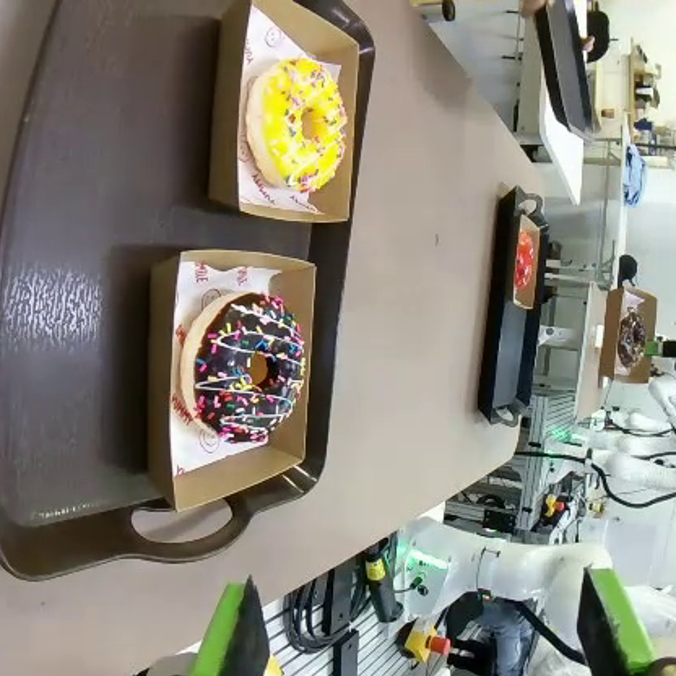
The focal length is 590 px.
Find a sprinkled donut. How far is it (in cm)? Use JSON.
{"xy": [239, 325], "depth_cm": 33.0}
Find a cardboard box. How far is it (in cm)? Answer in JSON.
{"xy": [229, 475], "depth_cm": 36.1}
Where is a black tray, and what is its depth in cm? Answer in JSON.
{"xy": [109, 169], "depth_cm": 26.6}
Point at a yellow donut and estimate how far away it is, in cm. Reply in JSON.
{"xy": [294, 106], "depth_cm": 33.9}
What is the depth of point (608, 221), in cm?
384.1
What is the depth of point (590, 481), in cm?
324.0
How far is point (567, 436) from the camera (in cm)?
310.8
